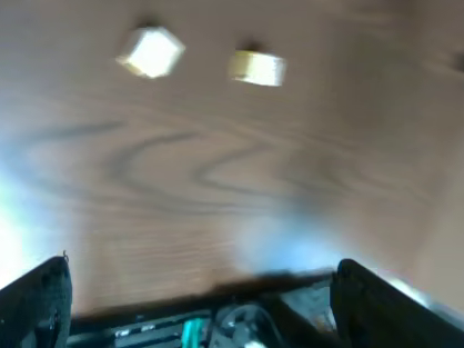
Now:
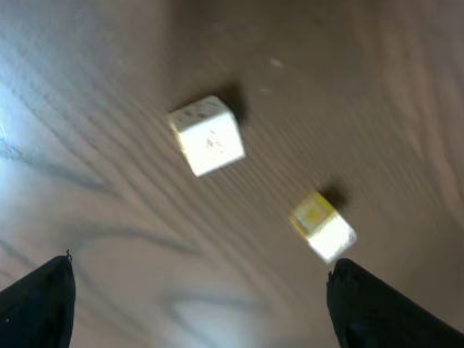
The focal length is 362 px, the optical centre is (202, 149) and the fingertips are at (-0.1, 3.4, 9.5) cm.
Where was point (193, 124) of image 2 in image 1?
[132, 50]
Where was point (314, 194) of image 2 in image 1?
[235, 52]
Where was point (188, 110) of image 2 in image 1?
[126, 46]
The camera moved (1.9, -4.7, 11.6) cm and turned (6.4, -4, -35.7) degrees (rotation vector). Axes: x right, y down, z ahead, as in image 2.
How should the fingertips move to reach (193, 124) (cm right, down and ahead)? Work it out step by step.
In image 1: (132, 50)
Lens distortion: small
With the camera's turn undone = (132, 50) rotated by (-6.4, 4, 35.7) degrees = (214, 77)
Shift in y = 77 - 124 = -47 px
Pixels from centre = 77 - 149 = -72 px
Depth = (focal length × move down - pixels from centre × move ahead) / shift = (362 × (-4.7) - (-72) × 11.6) / (-47) = (-1701.4 - (-835.2)) / (-47) = -866.2 / (-47) = 18.4 cm
Right of the camera = (x - centre x) × depth / focal length = (193 - 202) × 18.4 / 362 = -0.5 cm
Down from the camera = (y - centre y) × depth / focal length = (124 - 149) × 18.4 / 362 = -1.3 cm
Offset = (right, down, depth) - fingertips = (-0.5, -1.3, 18.4) - (-0.1, 3.4, 9.5) = (-0.4, -4.7, 8.9) cm
Between the fingers? no
